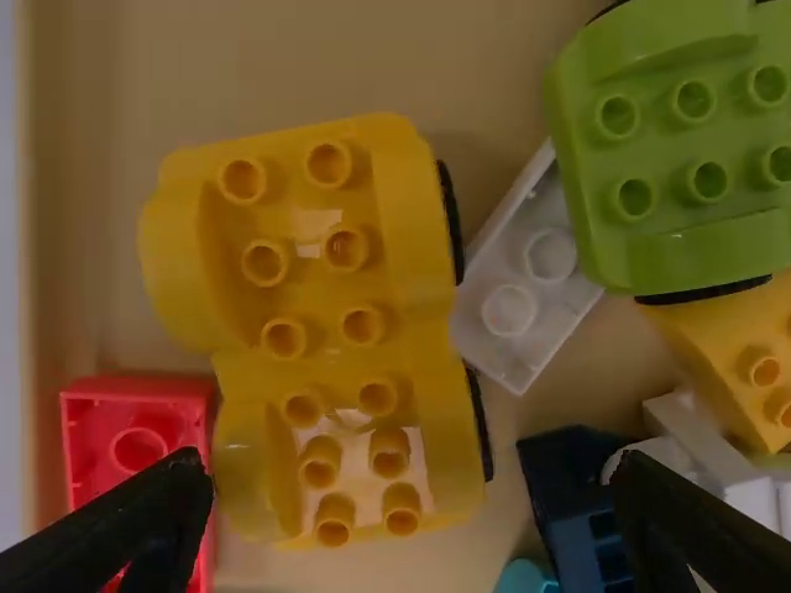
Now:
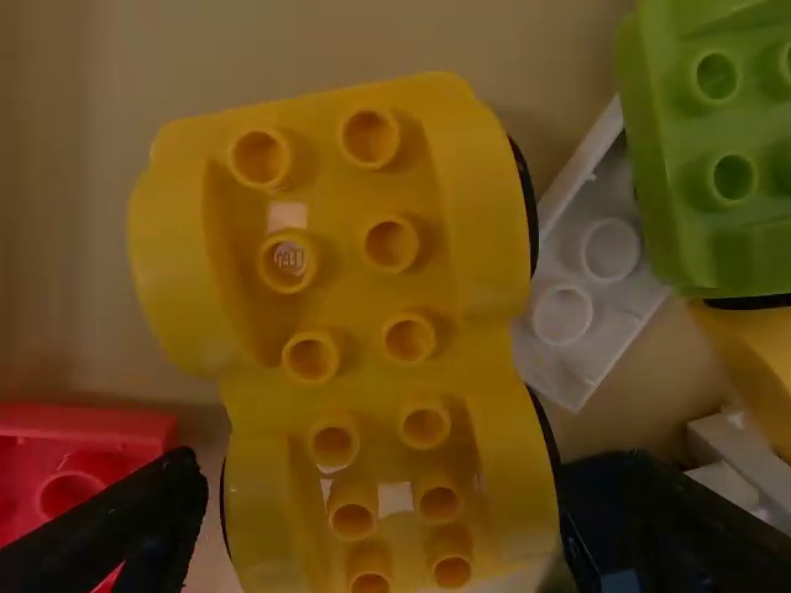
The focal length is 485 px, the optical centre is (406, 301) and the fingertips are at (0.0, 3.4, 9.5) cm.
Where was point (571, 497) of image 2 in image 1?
[529, 464]
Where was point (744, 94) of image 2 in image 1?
[642, 130]
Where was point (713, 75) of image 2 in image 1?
[620, 115]
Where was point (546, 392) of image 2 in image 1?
[495, 376]
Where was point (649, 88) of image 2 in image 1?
[566, 125]
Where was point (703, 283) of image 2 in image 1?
[619, 284]
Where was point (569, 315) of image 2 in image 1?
[515, 310]
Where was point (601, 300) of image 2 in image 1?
[544, 298]
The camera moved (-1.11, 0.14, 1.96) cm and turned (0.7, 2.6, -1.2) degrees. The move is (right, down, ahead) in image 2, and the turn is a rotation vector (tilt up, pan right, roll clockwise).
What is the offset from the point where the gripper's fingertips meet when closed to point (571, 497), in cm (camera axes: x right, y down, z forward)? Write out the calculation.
Match in image 1: (529, 464)
Lens distortion: small
Corrected for the turn = (529, 464) rotated by (-0.7, -2.6, 1.2) degrees = (503, 471)
Shift in x = 503 - 571 = -68 px
Pixels from centre = 503 - 406 = 97 px
Depth = (focal length × move right - pixels from centre × move ahead) / shift = (485 × (-1.11) - 97 × 1.96) / (-68) = (-538.35 - 190.12) / (-68) = -728.47 / (-68) = 10.7 cm
Right of the camera = (x - centre x) × depth / focal length = (571 - 406) × 10.7 / 485 = 3.6 cm
Down from the camera = (y - centre y) × depth / focal length = (497 - 301) × 10.7 / 485 = 4.3 cm
From the fingertips = (right, down, depth) - fingertips = (3.6, 4.3, 10.7) - (0.0, 3.4, 9.5) = (3.6, 0.9, 1.2) cm
Between the fingers? maybe
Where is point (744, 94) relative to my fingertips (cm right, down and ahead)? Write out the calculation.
Match in image 1: (642, 130)
Lens distortion: small
Corrected for the turn = (642, 130) rotated by (-0.7, -2.6, 1.2) degrees = (618, 145)
Shift in x = 618 - 744 = -126 px
Pixels from centre = 618 - 406 = 212 px
Depth = (focal length × move right - pixels from centre × move ahead) / shift = (485 × (-1.11) - 212 × 1.96) / (-126) = (-538.35 - 415.52) / (-126) = -953.87 / (-126) = 7.6 cm
Right of the camera = (x - centre x) × depth / focal length = (744 - 406) × 7.6 / 485 = 5.3 cm
Down from the camera = (y - centre y) × depth / focal length = (94 - 301) × 7.6 / 485 = -3.2 cm
From the fingertips = (right, down, depth) - fingertips = (5.3, -3.2, 7.6) - (0.0, 3.4, 9.5) = (5.3, -6.6, -1.9) cm
Between the fingers? no
